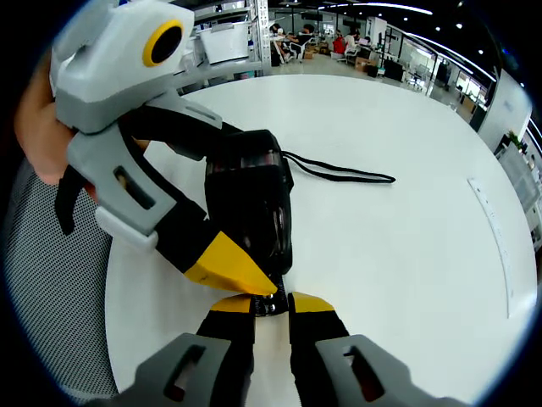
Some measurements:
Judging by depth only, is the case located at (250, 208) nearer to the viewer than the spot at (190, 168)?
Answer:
Yes
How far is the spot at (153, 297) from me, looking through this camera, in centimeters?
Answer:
Roughly 12.2 centimeters.
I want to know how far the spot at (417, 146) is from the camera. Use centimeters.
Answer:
The depth is 21.7 centimeters.
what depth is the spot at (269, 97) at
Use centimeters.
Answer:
Looks like 30.3 centimeters.
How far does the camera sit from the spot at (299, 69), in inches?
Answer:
Looks like 99.0 inches.
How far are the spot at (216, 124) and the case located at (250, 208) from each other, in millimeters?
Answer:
Approximately 83 millimeters.
